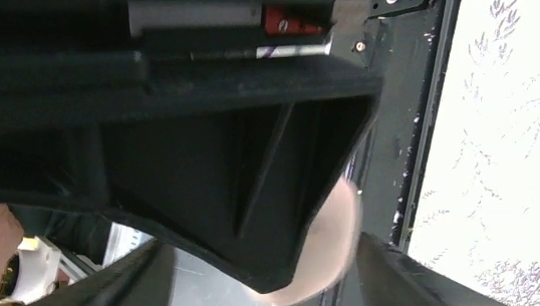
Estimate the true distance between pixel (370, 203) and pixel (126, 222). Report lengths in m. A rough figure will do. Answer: 0.34 meters
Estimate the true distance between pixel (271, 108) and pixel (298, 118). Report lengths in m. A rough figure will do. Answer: 0.02 meters
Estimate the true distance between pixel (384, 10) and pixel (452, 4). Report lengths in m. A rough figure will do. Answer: 0.07 meters
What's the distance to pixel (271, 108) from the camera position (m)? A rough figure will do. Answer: 0.09 meters
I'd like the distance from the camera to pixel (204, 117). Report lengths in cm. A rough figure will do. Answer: 10 centimeters
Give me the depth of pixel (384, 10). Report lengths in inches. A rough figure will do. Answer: 17 inches
